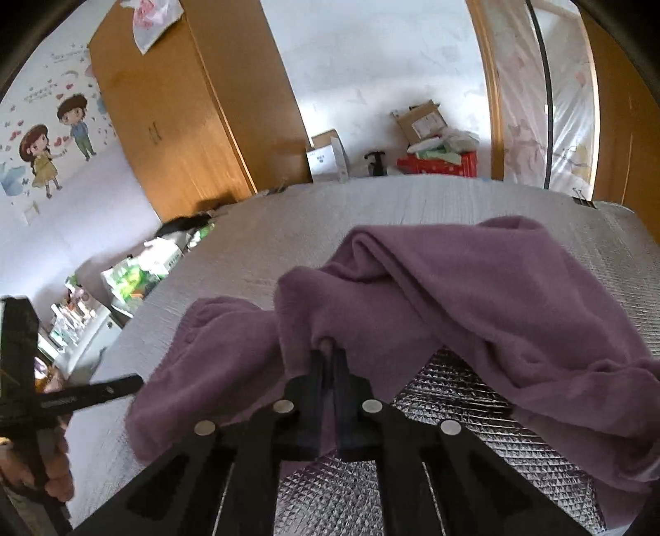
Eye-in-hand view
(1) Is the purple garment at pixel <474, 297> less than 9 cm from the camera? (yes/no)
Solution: No
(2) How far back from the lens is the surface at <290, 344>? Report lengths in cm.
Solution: 13.4 cm
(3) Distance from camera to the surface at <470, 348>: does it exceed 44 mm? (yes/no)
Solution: Yes
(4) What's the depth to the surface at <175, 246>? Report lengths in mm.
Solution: 602 mm
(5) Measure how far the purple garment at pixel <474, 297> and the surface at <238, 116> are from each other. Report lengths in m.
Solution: 0.994 m
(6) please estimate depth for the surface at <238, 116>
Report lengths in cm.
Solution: 74.4 cm
